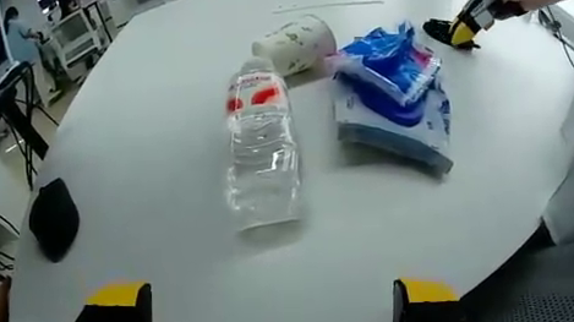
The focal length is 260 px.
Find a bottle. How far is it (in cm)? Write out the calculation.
Pixel: (262, 179)
Endpoints: (230, 143), (296, 143)
Size in pixels = 296 − 230 = 66 px
Real size ≈ 4.7 cm
Depth = focal length × real size / size in pixels = 260 × 4.7 / 66 = 18.5 cm
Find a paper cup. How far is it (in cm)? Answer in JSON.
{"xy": [304, 39], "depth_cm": 26.1}
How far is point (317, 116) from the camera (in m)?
0.249
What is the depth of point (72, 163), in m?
0.266
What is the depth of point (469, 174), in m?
0.181
